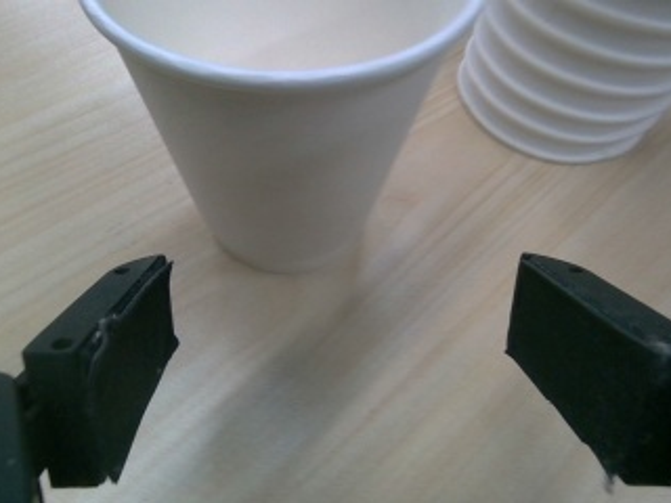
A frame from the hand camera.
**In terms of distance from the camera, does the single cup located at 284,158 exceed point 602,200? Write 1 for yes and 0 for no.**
0

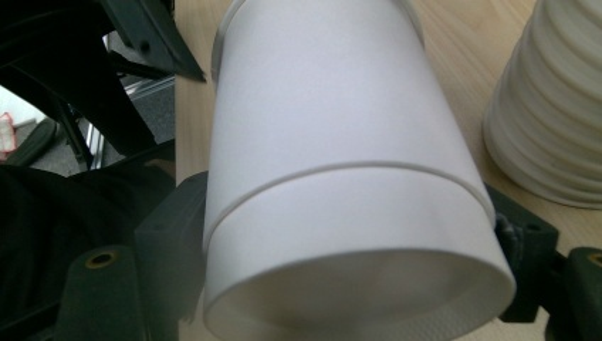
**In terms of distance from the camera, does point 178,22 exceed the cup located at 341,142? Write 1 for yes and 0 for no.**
1

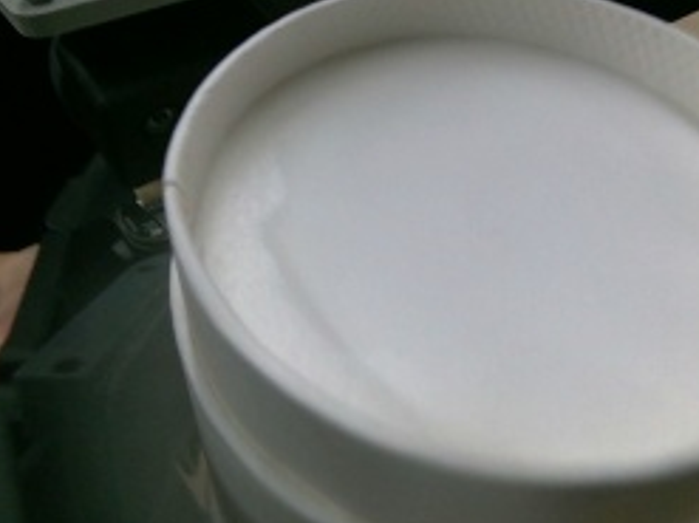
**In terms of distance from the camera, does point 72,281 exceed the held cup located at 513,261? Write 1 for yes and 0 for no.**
1

